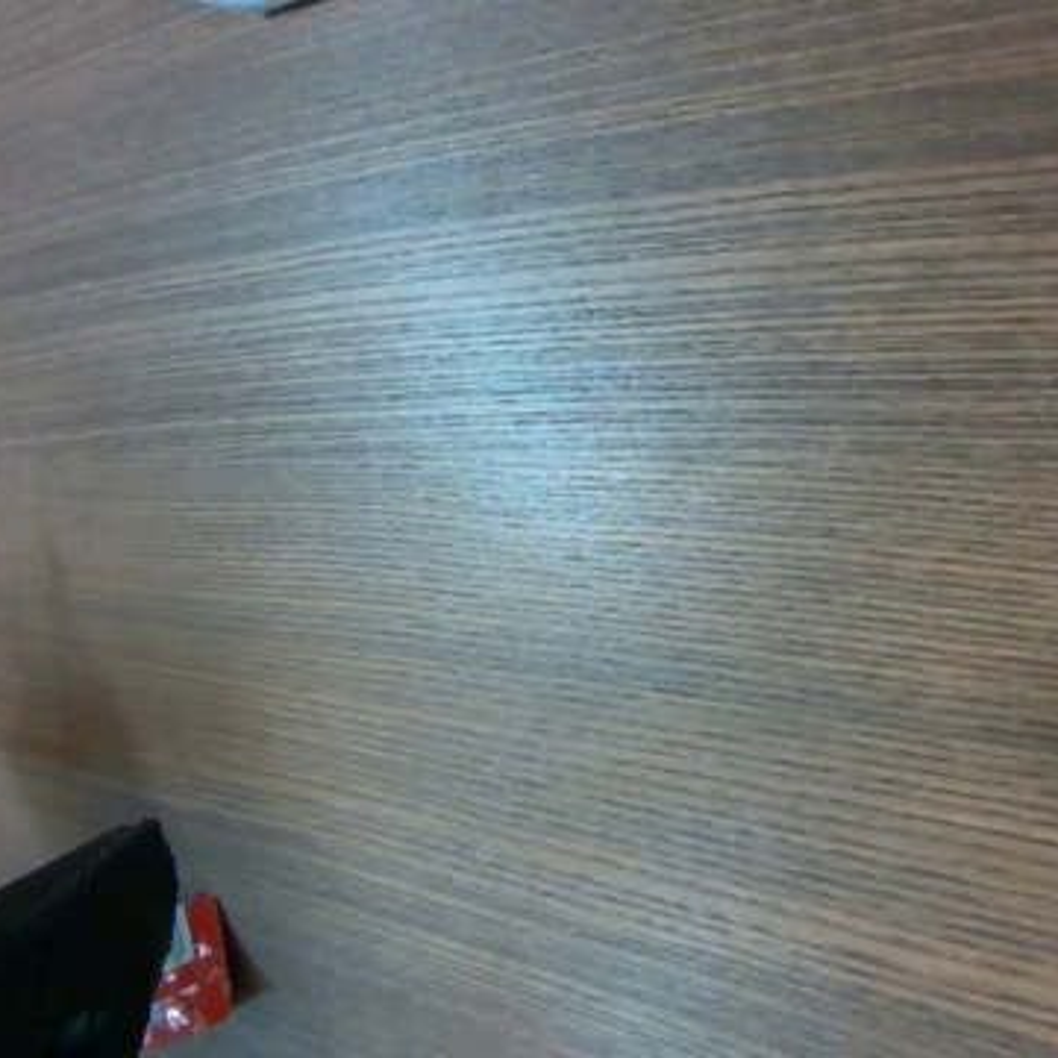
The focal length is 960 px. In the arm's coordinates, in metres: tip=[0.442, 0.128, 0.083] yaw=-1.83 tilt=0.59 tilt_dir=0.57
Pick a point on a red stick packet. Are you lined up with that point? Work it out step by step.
Red stick packet: at (192, 988)
Spot straight below the gripper: (852, 694)
Gap right in the image ~ -0.177 m
Gap up in the image ~ -0.099 m
Image right, in the arm's axes = (cos(yaw), sin(yaw)) = (cos(-1.83), sin(-1.83)) = (-0.256, -0.967)
Image up, in the arm's axes = (-sin(yaw), cos(yaw)) = (0.967, -0.256)
Move = gap right * image right + gap up * image up = -0.177 * (-0.256, -0.967) + (-0.099) * (0.967, -0.256) = (-0.050, 0.197) m
New position = tip + move = (0.442, 0.128) + (-0.050, 0.197) = (0.392, 0.325) m
Distance to move = sqrt((-0.050)**2 + 0.197**2) = 0.203 m
Lined up (within 0.02 m)? 0.203 >= 0.02, so no
